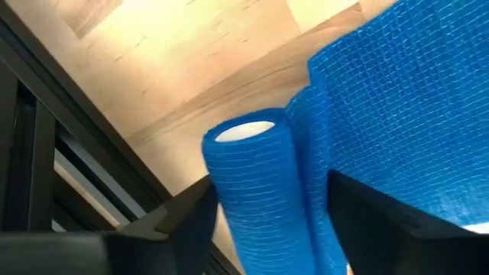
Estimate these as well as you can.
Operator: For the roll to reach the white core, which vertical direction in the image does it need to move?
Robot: up
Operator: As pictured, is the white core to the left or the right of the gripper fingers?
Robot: left
